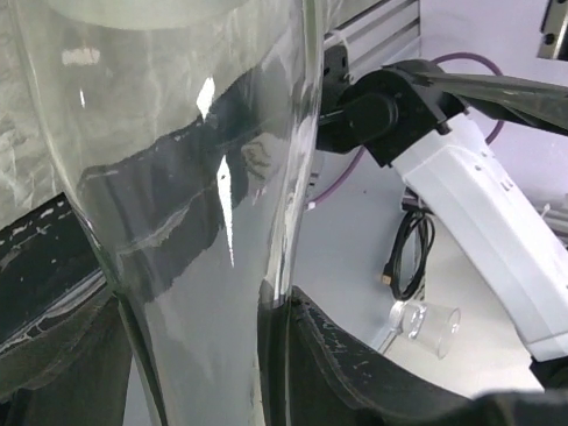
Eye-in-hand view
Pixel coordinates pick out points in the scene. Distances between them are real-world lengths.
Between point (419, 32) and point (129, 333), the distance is 26 inches.
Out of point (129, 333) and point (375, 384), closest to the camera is point (375, 384).
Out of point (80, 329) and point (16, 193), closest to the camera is point (80, 329).
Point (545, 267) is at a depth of 15 inches.
